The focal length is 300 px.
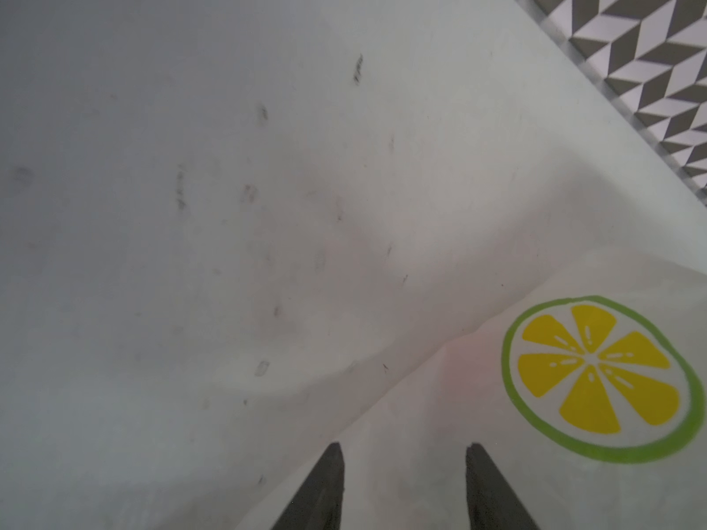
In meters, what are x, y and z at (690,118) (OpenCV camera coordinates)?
(0.300, -0.125, 0.236)

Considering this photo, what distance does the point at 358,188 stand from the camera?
14.6cm

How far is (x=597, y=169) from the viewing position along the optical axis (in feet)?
0.724

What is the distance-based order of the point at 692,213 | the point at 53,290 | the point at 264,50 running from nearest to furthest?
the point at 53,290
the point at 264,50
the point at 692,213

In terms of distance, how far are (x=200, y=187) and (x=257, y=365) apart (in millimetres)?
69

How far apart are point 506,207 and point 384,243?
90 millimetres

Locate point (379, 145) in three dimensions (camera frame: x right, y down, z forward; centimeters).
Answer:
(1.5, -5.5, 15.2)

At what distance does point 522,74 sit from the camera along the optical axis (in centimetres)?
19.3

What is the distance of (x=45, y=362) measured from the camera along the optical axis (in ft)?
0.354

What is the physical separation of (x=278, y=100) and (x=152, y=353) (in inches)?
4.17

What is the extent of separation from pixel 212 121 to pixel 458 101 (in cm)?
12.8

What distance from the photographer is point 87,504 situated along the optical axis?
0.108 meters

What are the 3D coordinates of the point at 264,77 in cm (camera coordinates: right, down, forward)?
(-3.6, -7.3, 13.6)

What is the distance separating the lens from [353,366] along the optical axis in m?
0.140

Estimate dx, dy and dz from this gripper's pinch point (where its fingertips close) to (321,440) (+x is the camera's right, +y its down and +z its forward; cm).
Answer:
(-2.6, 1.8, 4.4)

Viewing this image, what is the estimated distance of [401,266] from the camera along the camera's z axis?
0.152m

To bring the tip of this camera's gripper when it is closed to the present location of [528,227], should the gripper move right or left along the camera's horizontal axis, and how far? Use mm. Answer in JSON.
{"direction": "right", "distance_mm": 105}

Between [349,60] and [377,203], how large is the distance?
64 mm

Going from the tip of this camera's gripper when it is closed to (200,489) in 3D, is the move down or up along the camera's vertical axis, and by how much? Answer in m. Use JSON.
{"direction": "down", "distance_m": 0.024}

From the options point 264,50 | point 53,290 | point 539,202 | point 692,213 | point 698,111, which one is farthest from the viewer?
point 692,213

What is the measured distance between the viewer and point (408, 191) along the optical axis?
0.156 metres

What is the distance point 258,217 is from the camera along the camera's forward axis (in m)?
0.131

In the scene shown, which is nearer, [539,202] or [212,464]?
[212,464]

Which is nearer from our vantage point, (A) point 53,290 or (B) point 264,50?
(A) point 53,290

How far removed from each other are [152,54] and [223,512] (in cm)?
16.3

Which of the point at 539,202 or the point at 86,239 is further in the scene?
the point at 539,202

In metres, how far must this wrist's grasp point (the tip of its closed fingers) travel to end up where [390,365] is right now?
0.058
